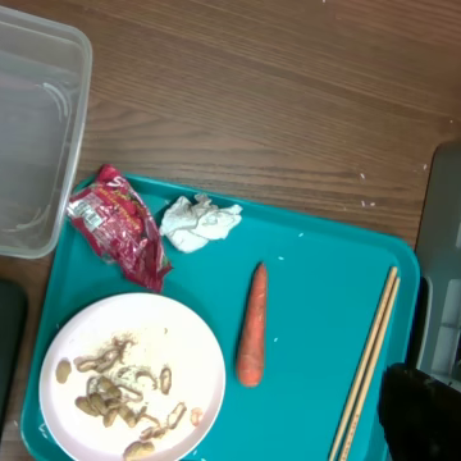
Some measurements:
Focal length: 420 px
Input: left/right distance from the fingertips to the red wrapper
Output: left by 72 mm
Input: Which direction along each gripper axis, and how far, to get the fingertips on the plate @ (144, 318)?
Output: left by 40 mm, down by 196 mm and forward by 274 mm
